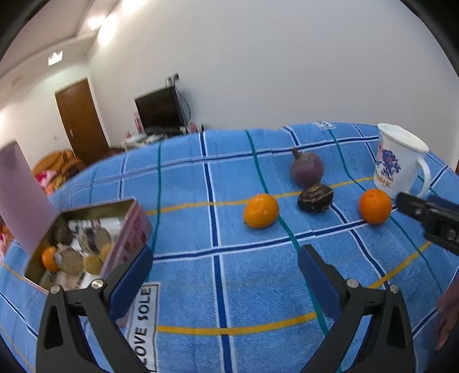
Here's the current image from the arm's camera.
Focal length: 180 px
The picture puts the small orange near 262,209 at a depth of 186mm.
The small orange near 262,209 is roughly 39mm across.
